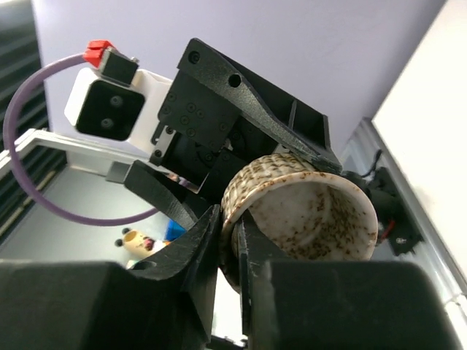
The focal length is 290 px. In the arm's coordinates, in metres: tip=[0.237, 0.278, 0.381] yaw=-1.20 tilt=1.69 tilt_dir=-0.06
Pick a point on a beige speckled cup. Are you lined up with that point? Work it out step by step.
Beige speckled cup: at (314, 213)
Going straight down, the gripper lands at: (333, 233)
Error right in the picture ≈ 0.004 m
Error up in the picture ≈ 0.011 m
Picture right, in the arm's axes = (cos(yaw), sin(yaw)) = (cos(-1.20), sin(-1.20)) = (0.362, -0.932)
Picture up, in the arm's axes = (-sin(yaw), cos(yaw)) = (0.932, 0.362)
Move = error right × picture right + error up × picture up = 0.004 × (0.362, -0.932) + 0.011 × (0.932, 0.362) = (0.012, 0.000) m
Goal = tip + move = (0.237, 0.278) + (0.012, 0.000) = (0.249, 0.278) m
Distance to move = √(0.012² + 0.000²) = 0.012 m
Lined up (within 0.02 m)? 0.012 < 0.02, so yes
